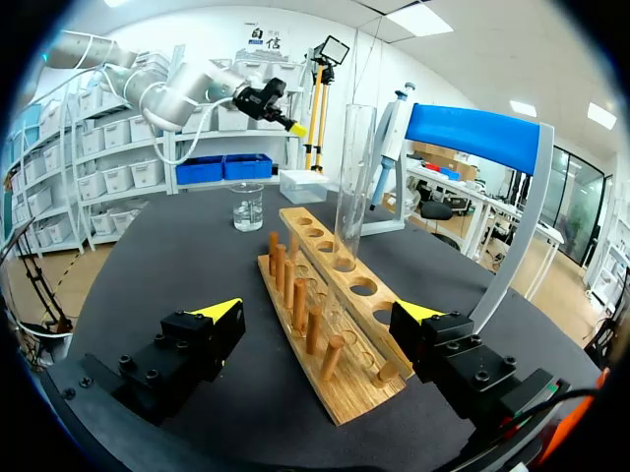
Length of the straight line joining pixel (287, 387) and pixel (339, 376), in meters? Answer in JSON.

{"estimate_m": 0.046}

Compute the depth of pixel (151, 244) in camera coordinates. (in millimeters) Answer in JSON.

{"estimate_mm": 301}

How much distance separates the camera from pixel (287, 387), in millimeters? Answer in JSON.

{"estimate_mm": 140}

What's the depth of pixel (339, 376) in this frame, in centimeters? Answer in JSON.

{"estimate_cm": 14.2}

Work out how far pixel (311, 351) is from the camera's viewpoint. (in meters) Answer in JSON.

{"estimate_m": 0.159}

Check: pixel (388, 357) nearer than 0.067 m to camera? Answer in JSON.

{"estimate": false}

